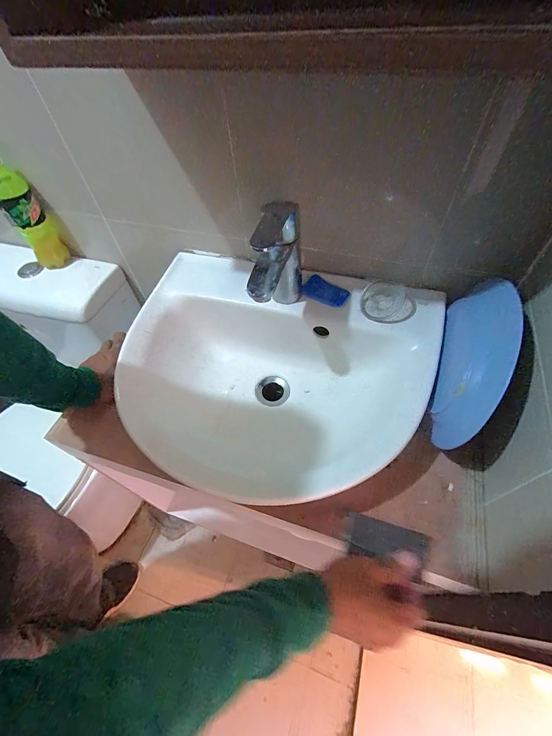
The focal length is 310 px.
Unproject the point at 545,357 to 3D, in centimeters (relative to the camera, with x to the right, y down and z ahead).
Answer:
(38.1, -1.5, 44.4)

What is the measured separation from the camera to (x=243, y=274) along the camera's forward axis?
57.0 cm

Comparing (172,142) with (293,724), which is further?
(293,724)

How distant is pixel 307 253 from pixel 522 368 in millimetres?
362

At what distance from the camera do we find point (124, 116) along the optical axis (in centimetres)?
46.8

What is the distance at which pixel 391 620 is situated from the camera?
12.47 inches

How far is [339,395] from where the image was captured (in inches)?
21.42

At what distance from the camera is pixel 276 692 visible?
865 mm

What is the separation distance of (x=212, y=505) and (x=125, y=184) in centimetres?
81.4

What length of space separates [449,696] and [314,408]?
2.978 ft

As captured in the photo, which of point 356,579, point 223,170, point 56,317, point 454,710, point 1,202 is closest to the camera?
point 356,579

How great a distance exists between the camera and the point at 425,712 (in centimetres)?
79.9

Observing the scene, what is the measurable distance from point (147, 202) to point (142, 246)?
0.10 m

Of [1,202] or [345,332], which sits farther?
[1,202]

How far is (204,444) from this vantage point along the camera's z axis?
45.2 centimetres

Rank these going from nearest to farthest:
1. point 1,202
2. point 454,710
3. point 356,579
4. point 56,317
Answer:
point 356,579
point 1,202
point 56,317
point 454,710

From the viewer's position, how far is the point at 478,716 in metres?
0.79

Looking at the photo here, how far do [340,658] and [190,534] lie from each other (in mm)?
565

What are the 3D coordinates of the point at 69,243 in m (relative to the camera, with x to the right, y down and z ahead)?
(-0.470, -0.283, 0.714)

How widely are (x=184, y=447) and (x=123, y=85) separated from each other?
1.654ft

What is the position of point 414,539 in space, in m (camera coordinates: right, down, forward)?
(0.168, 0.208, 0.381)

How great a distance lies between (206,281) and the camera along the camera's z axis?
577 millimetres

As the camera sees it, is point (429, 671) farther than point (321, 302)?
Yes
